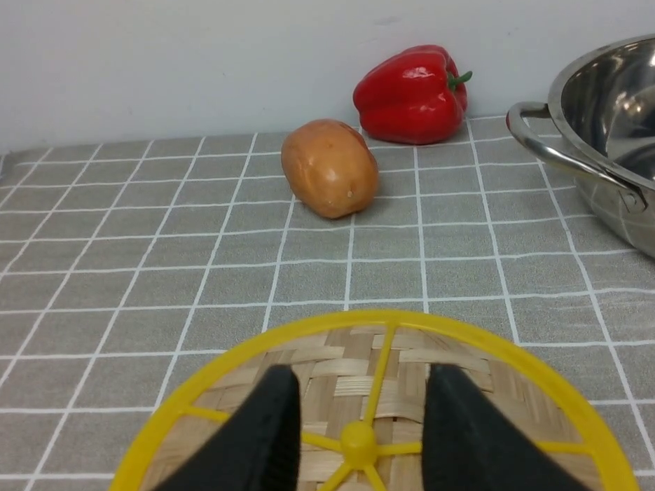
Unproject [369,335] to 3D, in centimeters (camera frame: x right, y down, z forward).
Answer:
(2.1, 4.4, 31.0)

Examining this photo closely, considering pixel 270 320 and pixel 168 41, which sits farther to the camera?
pixel 168 41

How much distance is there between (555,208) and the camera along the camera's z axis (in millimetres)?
401

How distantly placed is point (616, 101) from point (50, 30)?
415mm

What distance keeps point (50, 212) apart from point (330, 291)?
0.746ft

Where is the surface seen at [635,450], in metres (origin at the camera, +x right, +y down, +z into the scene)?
(0.126, 0.084, 0.255)

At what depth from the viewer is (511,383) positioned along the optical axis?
280mm

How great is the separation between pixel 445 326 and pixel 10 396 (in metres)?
0.22

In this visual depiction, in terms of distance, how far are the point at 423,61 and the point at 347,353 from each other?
0.24m

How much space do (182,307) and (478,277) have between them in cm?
16.8

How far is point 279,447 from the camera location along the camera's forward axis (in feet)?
0.29

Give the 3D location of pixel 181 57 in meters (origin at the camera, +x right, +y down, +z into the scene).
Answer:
(-0.113, -0.145, 0.497)

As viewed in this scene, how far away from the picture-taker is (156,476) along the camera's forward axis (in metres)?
0.25

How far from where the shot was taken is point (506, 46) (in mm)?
486

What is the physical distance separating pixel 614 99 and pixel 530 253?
0.15 metres

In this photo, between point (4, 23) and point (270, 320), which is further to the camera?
point (4, 23)

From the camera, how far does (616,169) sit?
0.31 metres

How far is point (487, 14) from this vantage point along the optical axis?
471 mm

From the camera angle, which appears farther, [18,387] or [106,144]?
[106,144]

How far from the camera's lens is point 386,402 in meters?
0.27

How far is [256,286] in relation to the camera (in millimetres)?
369
